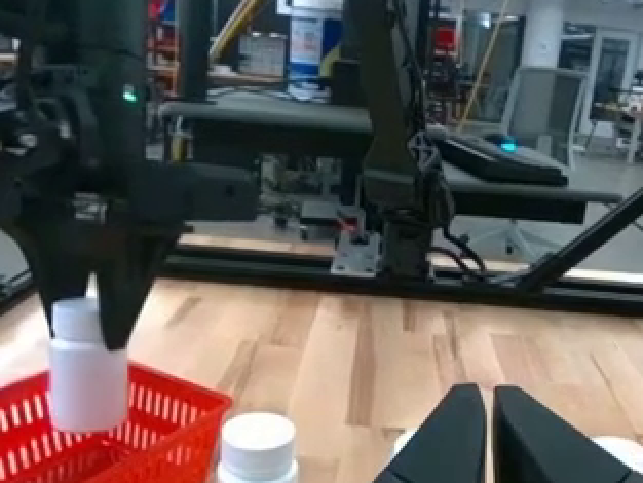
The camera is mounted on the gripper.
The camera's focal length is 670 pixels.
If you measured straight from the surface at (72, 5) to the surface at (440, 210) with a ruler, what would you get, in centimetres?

I'd say 54.3 centimetres.

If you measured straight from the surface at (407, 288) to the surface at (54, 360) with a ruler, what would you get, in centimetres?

I'd say 52.5 centimetres.

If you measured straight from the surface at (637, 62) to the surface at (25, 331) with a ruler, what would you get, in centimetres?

I'd say 398.3 centimetres.

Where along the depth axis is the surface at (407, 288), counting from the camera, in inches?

About 33.1 inches from the camera.

